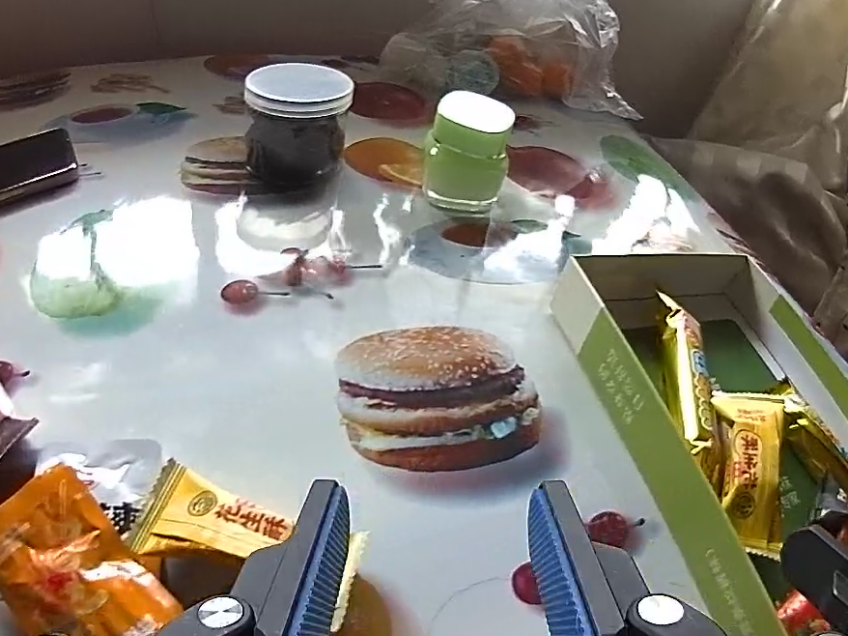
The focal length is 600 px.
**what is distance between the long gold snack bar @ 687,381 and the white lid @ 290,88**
about 28.4 centimeters

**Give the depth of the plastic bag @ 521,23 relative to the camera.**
about 46.5 centimeters

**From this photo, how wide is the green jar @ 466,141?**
about 5.1 centimeters

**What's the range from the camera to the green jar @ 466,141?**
about 34.3 centimeters

